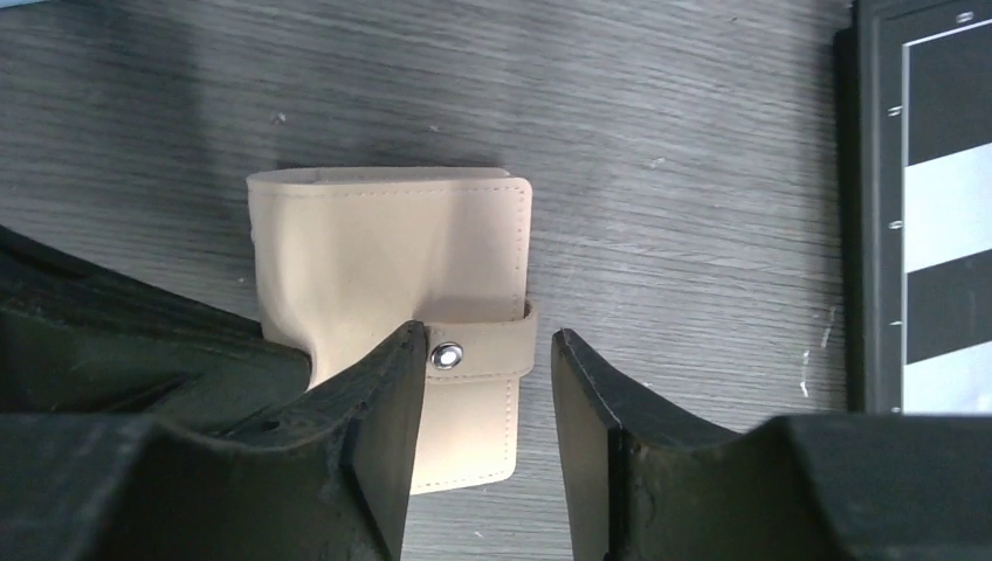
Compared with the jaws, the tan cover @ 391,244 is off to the left.
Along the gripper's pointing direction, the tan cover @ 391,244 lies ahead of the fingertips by 12 mm.
